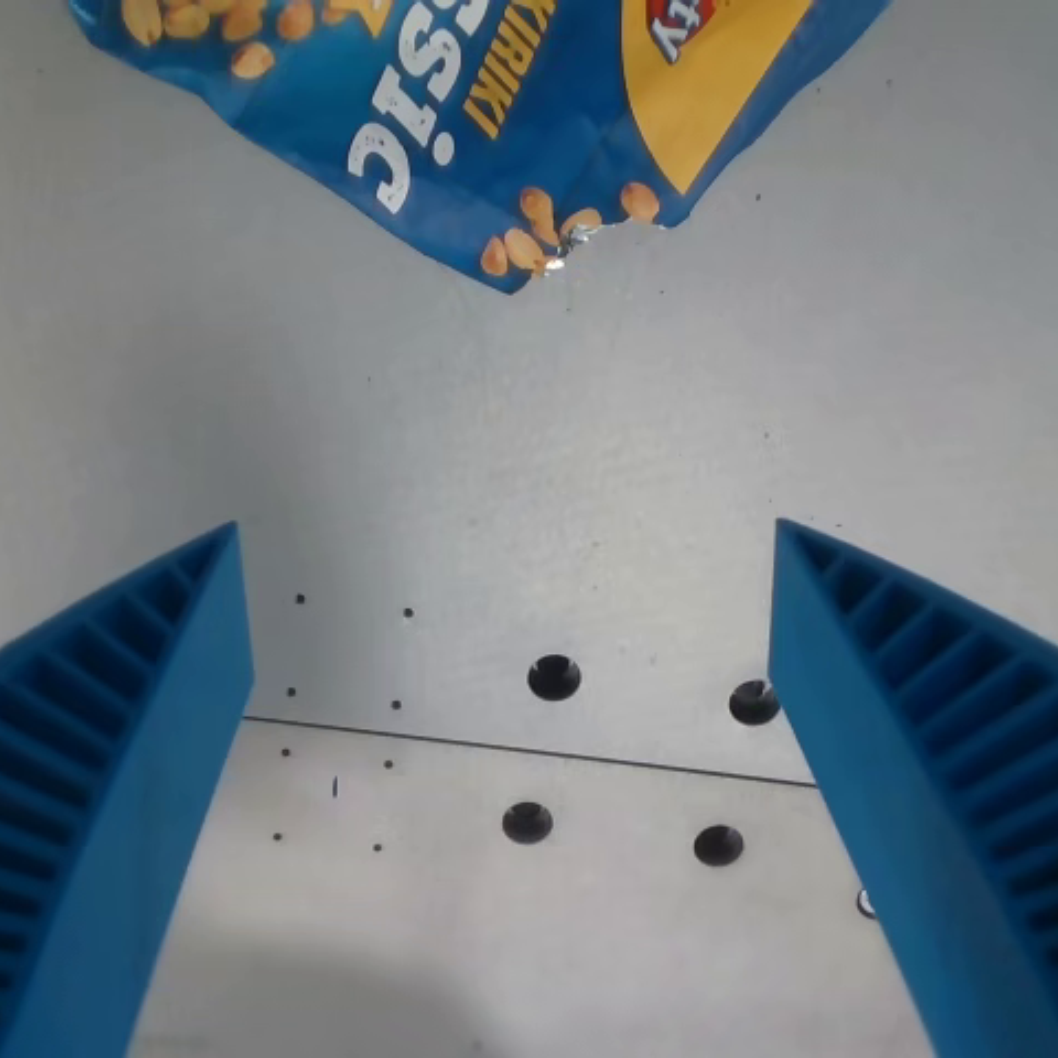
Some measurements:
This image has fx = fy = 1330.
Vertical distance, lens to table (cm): 39.3
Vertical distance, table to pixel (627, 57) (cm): 2.7
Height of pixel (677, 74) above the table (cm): 3.1
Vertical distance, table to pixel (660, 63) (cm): 3.0
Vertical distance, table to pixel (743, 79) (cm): 3.4
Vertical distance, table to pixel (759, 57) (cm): 3.4
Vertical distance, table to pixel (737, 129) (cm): 3.4
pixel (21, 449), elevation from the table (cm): 0.0
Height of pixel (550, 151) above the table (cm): 2.8
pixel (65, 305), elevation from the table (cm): 0.0
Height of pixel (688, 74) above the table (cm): 3.2
